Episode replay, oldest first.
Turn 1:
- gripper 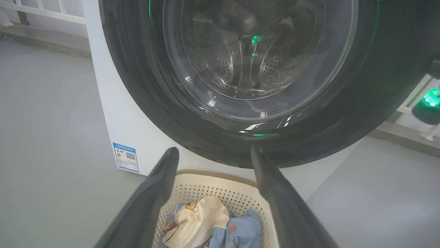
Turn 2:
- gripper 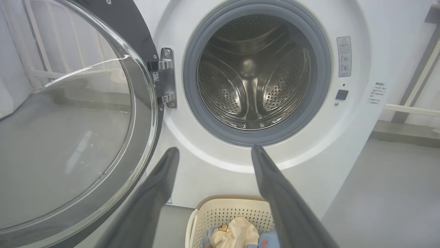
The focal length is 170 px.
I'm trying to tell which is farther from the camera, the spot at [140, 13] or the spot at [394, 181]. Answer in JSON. {"answer": "spot at [394, 181]"}
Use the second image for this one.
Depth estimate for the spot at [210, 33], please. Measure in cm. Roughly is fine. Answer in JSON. {"answer_cm": 35}
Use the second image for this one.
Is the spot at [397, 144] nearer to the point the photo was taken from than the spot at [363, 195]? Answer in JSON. {"answer": false}
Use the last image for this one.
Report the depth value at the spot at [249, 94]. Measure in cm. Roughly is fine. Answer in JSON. {"answer_cm": 73}
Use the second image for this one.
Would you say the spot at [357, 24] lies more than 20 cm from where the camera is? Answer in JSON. {"answer": true}
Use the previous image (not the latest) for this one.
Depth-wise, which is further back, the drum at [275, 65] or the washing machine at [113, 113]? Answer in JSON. {"answer": "washing machine"}
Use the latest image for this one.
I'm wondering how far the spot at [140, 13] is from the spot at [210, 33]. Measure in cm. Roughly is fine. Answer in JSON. {"answer_cm": 14}
